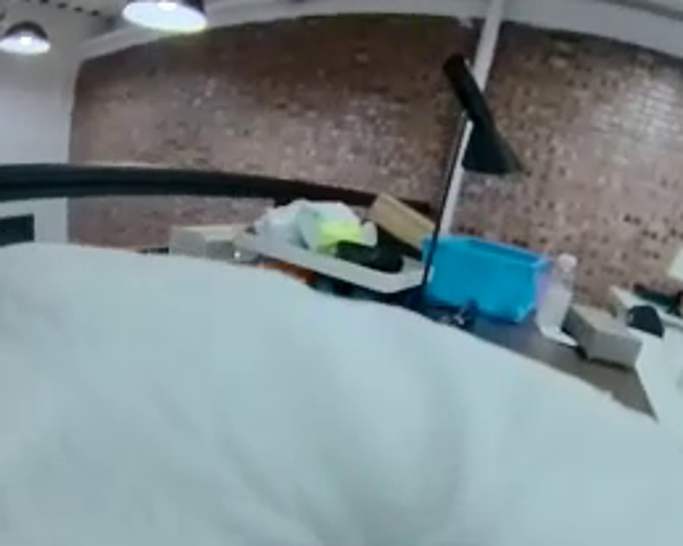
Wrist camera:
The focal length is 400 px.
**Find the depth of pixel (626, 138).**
7.1 ft.

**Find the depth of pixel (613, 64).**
7.2 ft.

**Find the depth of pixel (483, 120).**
2.4 ft.

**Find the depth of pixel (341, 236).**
2.7 ft.

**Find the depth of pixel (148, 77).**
14.7 ft.

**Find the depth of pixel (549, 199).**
8.1 ft.

